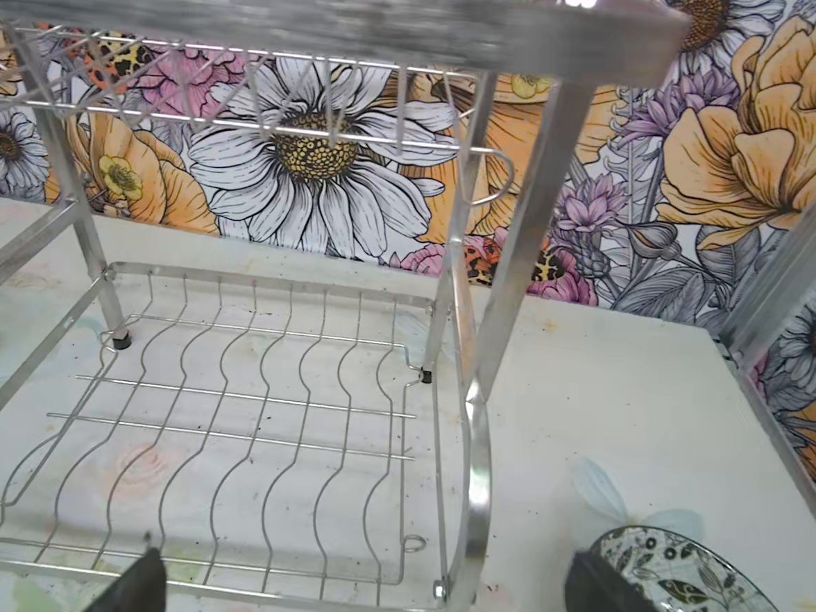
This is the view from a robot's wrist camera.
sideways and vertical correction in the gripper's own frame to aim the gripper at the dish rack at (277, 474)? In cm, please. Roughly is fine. left by 7cm, down by 19cm
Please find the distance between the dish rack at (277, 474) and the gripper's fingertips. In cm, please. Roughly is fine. 31cm
